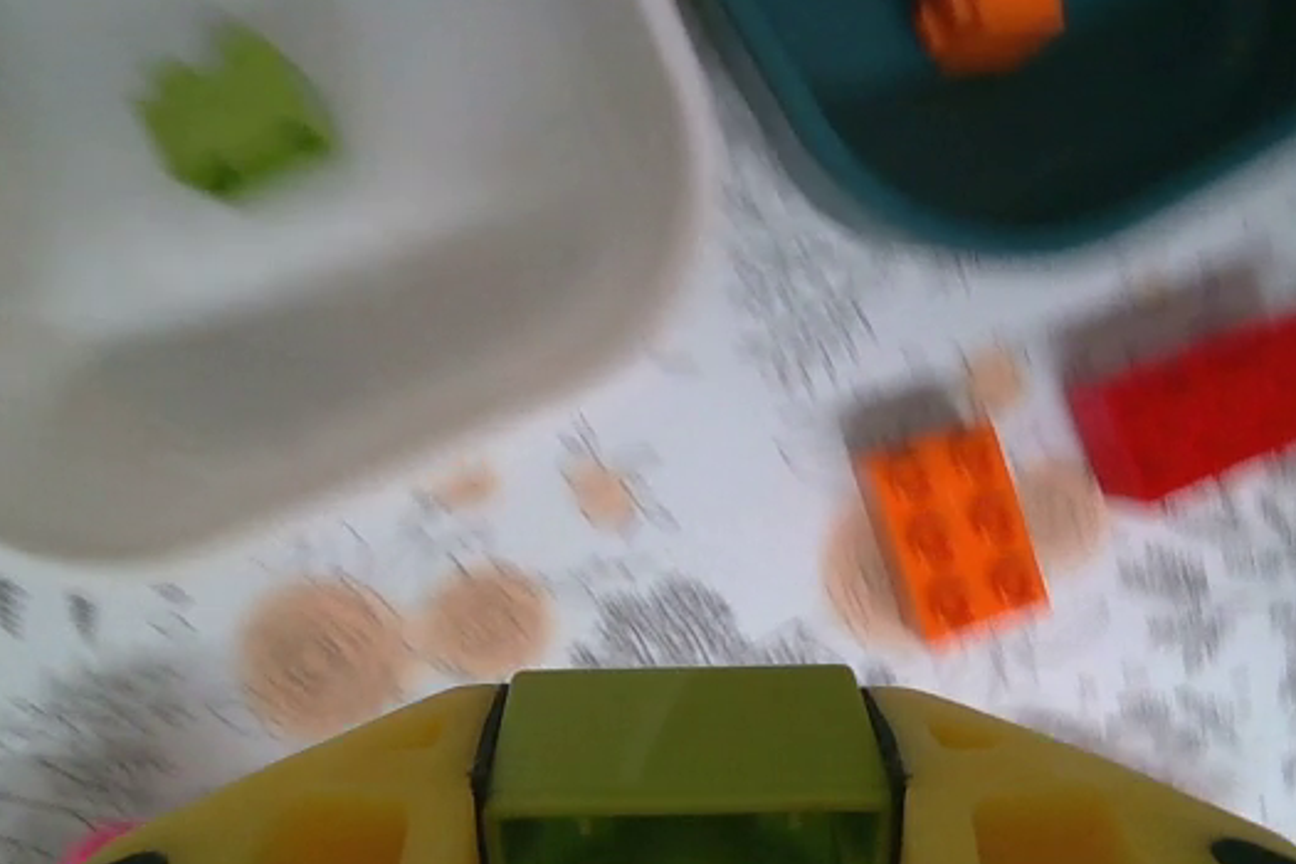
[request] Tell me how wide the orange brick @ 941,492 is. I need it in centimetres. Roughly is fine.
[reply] ~3 cm
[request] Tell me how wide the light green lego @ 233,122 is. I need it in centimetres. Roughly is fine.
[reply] ~3 cm
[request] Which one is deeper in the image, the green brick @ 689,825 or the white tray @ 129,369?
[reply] the white tray
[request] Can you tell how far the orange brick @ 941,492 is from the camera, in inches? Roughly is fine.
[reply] ~9 in
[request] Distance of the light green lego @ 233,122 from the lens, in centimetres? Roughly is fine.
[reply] ~20 cm
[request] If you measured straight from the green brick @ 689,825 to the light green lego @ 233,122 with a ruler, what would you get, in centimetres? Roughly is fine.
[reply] ~18 cm
